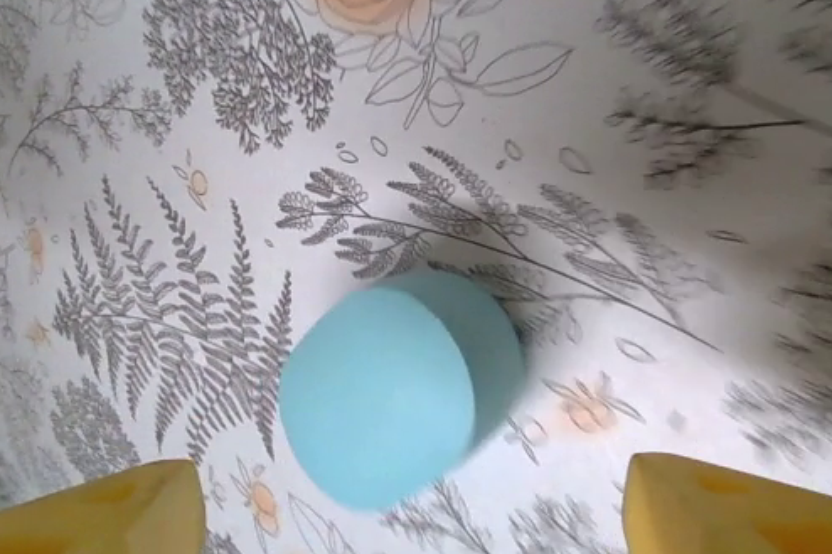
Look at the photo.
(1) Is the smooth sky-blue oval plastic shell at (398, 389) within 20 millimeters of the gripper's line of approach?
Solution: yes
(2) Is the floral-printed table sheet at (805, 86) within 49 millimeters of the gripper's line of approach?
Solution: no
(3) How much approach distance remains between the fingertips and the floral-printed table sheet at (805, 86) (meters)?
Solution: 0.029 meters
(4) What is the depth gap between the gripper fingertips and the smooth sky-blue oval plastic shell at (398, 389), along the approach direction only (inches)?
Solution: 1.2 inches
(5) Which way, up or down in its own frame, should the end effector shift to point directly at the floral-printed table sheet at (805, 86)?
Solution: up
